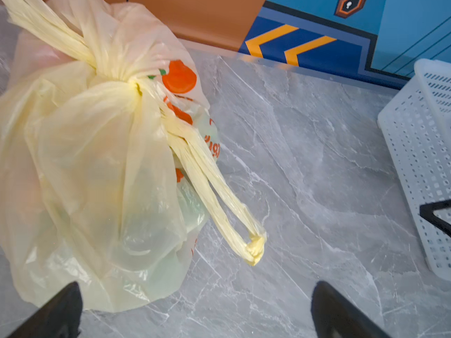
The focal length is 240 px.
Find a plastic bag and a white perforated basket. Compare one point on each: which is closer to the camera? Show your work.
Plastic bag: pixel (91, 138), depth: about 17.7 cm
White perforated basket: pixel (434, 122), depth: about 34.7 cm
Comparison: 17.7 < 34.7
Closer to the camera: plastic bag
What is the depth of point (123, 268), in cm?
17.1
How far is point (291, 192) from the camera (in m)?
0.35
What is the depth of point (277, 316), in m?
0.28
